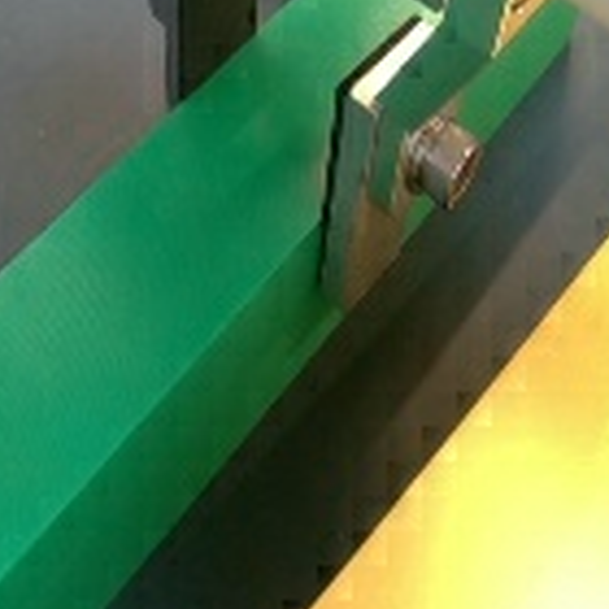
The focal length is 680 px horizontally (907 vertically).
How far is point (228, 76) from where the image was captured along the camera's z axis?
0.140m

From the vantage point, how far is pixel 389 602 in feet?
0.261

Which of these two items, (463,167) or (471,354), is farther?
(471,354)

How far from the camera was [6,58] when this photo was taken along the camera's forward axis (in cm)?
20.3

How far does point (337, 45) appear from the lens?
14.5 cm

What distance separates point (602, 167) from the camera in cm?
18.7

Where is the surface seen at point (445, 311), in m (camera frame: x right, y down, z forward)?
(0.033, 0.001, 0.165)

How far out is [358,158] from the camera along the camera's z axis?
110 mm

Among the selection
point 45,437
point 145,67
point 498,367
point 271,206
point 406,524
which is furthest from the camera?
point 145,67

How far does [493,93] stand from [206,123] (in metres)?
0.078

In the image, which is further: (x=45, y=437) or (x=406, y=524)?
(x=45, y=437)

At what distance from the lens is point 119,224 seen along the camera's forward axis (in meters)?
0.123

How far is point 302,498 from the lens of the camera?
0.470 feet

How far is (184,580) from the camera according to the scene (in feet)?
0.441

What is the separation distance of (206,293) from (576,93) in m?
0.131

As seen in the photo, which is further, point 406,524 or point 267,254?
point 267,254

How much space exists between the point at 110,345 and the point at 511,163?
0.119 metres

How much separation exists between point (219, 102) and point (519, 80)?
0.090 metres

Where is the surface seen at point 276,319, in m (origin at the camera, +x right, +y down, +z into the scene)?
(-0.006, 0.002, 0.131)

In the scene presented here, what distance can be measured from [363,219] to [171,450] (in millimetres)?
46

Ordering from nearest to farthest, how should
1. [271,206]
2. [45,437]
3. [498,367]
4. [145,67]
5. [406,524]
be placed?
1. [406,524]
2. [45,437]
3. [271,206]
4. [498,367]
5. [145,67]

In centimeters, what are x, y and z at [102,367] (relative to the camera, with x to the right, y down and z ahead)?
(-3.4, 0.8, 11.1)

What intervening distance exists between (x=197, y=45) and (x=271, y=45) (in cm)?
1.6
